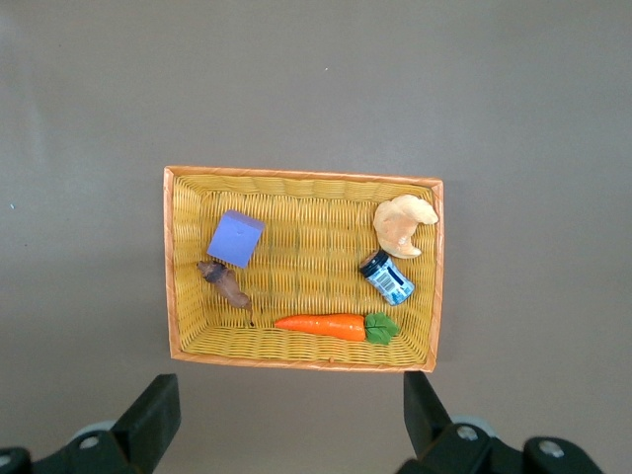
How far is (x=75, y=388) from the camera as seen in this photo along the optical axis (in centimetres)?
62.4

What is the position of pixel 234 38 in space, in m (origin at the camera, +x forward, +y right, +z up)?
(0.569, -0.126, 0.301)

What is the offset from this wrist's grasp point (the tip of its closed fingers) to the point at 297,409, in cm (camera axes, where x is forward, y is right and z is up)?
(46.0, -2.3, -22.0)

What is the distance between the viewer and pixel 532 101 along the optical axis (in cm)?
57.4

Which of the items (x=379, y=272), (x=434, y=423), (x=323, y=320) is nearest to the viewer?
(x=434, y=423)

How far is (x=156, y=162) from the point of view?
23.14 inches

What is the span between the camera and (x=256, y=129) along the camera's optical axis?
58.2 centimetres

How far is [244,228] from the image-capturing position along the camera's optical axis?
531 mm

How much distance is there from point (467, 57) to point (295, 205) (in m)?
0.341

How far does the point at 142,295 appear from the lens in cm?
60.9

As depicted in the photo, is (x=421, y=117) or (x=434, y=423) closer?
(x=434, y=423)

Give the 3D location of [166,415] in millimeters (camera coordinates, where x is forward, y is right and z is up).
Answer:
(137, -55, -64)

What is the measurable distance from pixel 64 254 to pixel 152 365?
22.7cm

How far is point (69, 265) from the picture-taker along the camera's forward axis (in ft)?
1.982

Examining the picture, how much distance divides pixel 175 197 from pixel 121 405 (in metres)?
0.370

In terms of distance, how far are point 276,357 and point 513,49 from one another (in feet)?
1.897

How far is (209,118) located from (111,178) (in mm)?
181

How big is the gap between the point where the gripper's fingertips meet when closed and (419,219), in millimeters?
402

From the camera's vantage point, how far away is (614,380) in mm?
617

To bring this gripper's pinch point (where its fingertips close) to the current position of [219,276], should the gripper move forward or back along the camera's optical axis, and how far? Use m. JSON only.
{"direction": "forward", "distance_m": 0.377}

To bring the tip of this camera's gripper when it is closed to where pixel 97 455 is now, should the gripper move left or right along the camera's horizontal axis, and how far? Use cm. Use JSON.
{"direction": "left", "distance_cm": 4.6}

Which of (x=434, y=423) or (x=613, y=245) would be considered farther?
(x=613, y=245)

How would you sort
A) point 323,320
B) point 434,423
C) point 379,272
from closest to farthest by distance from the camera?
1. point 434,423
2. point 379,272
3. point 323,320

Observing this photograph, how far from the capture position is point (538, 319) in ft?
1.994

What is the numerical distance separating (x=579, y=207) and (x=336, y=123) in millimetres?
400

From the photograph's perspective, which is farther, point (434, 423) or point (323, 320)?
point (323, 320)

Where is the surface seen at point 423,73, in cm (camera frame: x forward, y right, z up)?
(57.2, 15.7, 24.8)
